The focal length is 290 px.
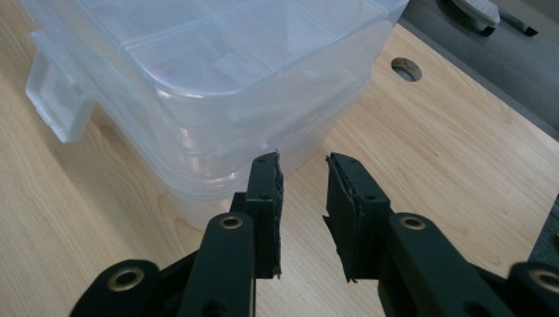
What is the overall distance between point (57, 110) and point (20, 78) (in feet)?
0.414

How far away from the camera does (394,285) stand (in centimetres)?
6.9

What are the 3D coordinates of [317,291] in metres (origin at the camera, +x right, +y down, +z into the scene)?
(0.034, 0.117, 0.252)

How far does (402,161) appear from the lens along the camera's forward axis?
1.115ft

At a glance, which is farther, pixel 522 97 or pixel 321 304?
pixel 522 97

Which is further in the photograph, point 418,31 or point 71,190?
point 418,31

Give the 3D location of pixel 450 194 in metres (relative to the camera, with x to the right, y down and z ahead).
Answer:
(0.198, 0.042, 0.329)

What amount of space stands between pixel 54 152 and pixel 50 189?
38 mm

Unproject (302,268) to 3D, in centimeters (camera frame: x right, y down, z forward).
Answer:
(2.1, 10.0, 25.9)

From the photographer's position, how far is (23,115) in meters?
0.280

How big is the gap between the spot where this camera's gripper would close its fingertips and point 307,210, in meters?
0.182

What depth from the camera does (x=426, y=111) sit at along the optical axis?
15.24 inches

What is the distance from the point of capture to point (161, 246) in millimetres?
247

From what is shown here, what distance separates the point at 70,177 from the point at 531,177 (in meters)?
0.525

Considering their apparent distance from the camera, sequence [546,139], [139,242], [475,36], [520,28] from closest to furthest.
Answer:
[139,242] → [546,139] → [475,36] → [520,28]

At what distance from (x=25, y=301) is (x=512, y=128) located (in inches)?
22.45

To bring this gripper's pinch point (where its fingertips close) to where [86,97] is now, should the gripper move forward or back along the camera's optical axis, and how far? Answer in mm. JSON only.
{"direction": "forward", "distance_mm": 92}

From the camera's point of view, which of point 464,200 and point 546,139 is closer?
point 464,200

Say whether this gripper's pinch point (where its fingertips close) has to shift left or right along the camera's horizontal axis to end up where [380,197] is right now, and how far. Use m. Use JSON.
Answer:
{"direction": "right", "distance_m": 0.018}

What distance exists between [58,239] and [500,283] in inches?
11.39

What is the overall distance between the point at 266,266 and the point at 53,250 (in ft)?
0.776

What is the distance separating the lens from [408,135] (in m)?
0.361

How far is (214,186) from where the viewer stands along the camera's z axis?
0.580 ft

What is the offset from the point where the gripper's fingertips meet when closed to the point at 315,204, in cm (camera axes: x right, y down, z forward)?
(2.9, 4.0, 18.1)

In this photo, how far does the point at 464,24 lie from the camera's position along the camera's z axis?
63.66 inches

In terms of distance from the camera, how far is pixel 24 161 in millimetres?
259

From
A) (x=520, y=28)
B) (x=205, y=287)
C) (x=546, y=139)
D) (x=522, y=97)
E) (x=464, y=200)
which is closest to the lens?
(x=205, y=287)
